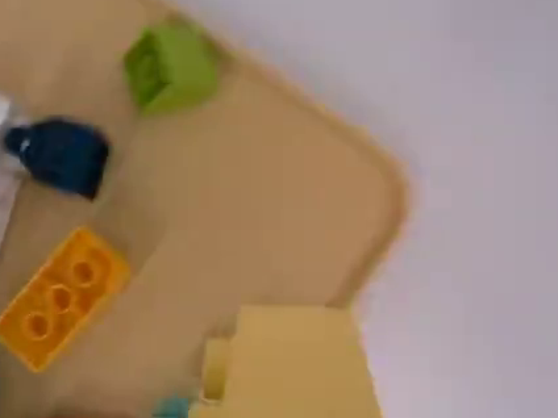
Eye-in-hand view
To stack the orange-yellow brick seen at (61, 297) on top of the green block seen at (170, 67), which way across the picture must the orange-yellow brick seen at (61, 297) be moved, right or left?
right
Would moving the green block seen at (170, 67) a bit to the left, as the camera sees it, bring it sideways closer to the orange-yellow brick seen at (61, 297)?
yes
